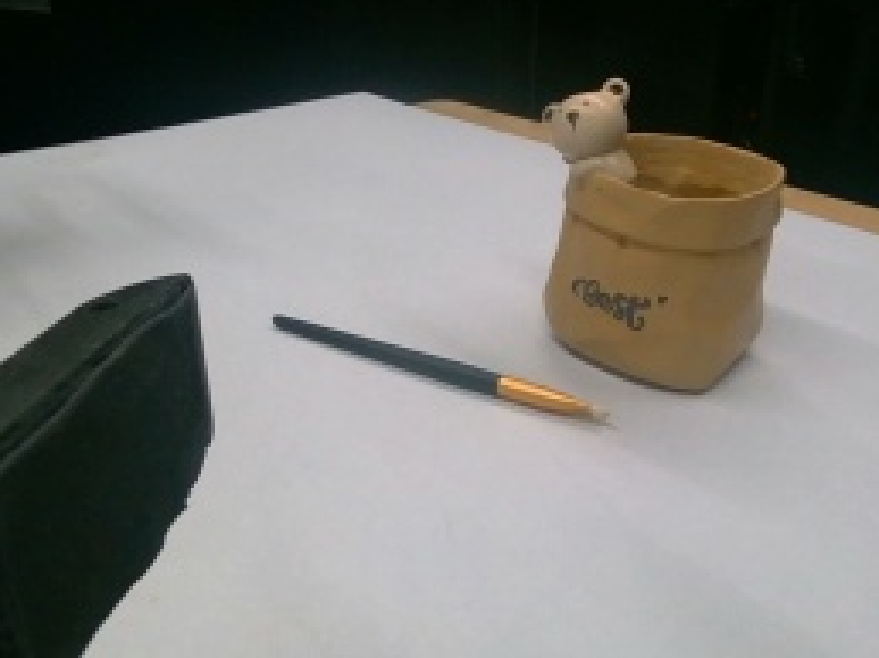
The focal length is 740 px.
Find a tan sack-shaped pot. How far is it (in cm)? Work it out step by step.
Pixel: (659, 260)
Opposite edges: (560, 237), (760, 280)
Apparent span = √((760 − 560)² + (280 − 237)²) = 205 px
Real span ≈ 7.3 cm
Depth = focal length × real span / apparent span = 740 × 7.3 / 205 = 26.4 cm
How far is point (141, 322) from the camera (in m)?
0.075
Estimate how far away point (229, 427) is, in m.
0.252
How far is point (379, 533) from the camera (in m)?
0.210
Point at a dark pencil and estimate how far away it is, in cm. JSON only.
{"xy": [437, 366], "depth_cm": 27.9}
